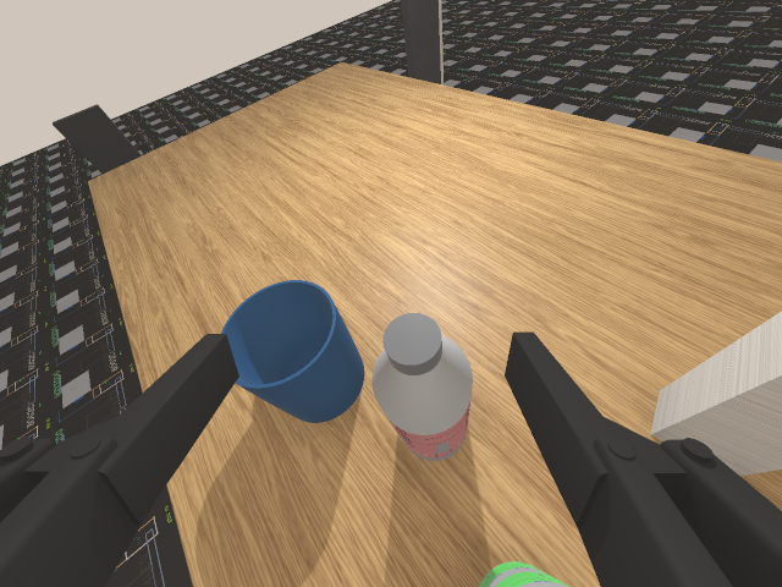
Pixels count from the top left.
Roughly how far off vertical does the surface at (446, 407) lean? Approximately 30°
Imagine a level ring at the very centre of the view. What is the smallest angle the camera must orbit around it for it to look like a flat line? Approximately 52°
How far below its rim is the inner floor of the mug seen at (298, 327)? Approximately 10.6 cm
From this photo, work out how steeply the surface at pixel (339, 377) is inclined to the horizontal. Approximately 88°
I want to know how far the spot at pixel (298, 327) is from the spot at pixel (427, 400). Approximately 19.9 cm
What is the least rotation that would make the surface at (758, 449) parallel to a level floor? Approximately 90°
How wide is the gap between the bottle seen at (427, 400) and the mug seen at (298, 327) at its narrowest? Approximately 4.4 cm
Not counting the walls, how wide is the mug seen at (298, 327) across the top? Approximately 9.4 cm
